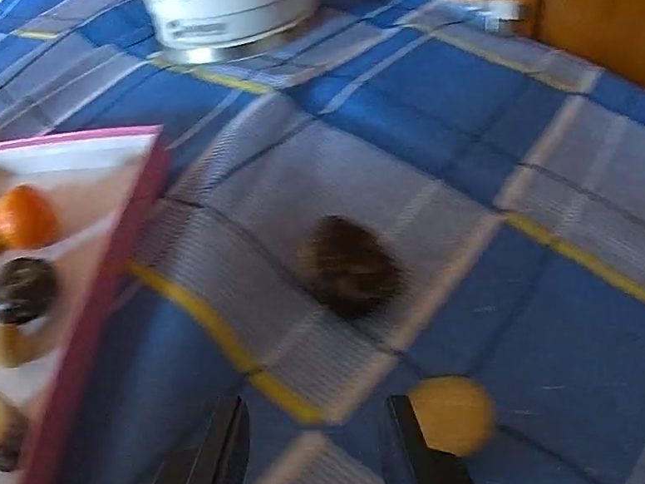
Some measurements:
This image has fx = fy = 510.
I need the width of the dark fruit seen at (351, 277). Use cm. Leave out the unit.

4.9

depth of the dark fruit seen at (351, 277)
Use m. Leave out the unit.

0.227

